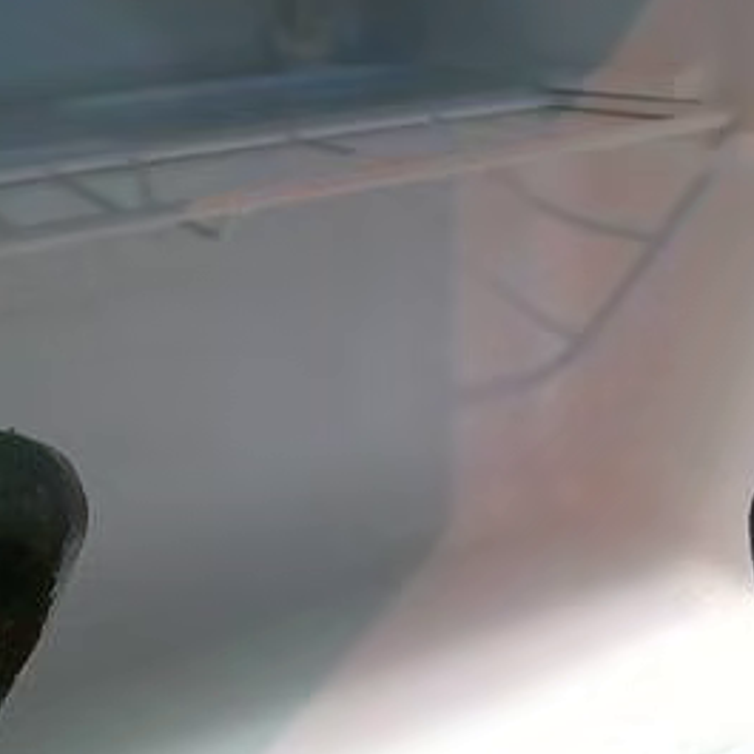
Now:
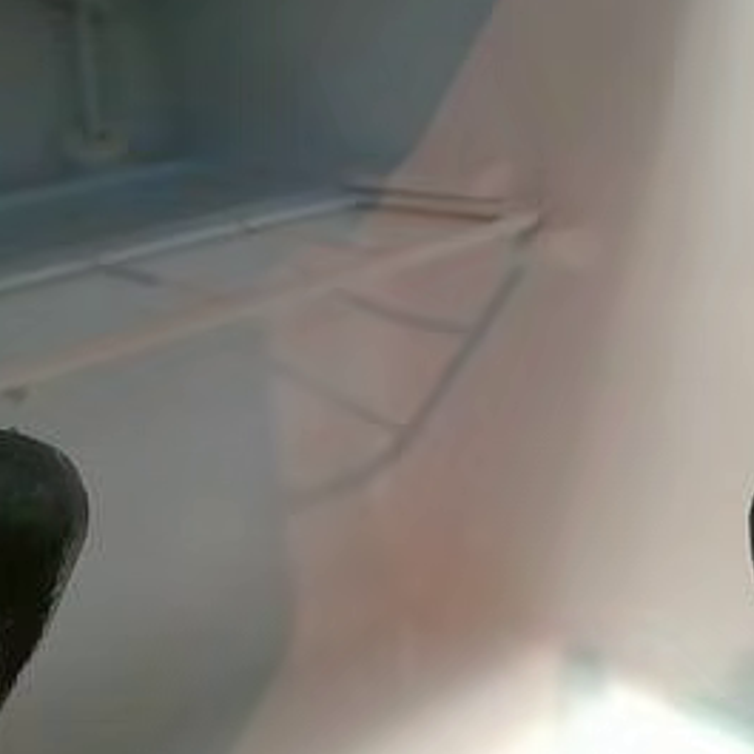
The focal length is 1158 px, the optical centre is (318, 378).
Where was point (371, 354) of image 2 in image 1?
[550, 257]
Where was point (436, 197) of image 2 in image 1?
[630, 100]
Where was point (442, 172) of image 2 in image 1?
[639, 74]
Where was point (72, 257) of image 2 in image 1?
[272, 130]
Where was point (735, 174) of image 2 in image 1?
out of view
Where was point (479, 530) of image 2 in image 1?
[642, 441]
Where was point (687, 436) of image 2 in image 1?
out of view
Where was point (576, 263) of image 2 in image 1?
out of view
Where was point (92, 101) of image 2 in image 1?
out of view
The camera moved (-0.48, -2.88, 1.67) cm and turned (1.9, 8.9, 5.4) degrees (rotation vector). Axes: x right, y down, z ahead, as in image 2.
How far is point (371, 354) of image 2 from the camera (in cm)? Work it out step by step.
In image 1: (550, 257)
Lens distortion: small
Without the rotation = (550, 257) rotated by (-1.9, -8.9, -5.4) degrees = (357, 285)
Disparity in y = 285 - 354 = -69 px
Pixels from centre = 285 - 378 = -93 px
Depth = (focal length * move down - pixels from centre * move ahead) / disparity = (1158 * (-2.88) - (-93) * 1.67) / (-69) = (-3335.04 - (-155.31)) / (-69) = -3179.73 / (-69) = 46.1 cm
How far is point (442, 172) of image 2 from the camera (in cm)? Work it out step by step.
In image 1: (639, 74)
Lens distortion: small
Without the rotation = (639, 74) rotated by (-1.9, -8.9, -5.4) degrees = (423, 103)
Disparity in y = 103 - 172 = -69 px
Pixels from centre = 103 - 378 = -275 px
Depth = (focal length * move down - pixels from centre * move ahead) / disparity = (1158 * (-2.88) - (-275) * 1.67) / (-69) = (-3335.04 - (-459.25)) / (-69) = -2875.79 / (-69) = 41.7 cm
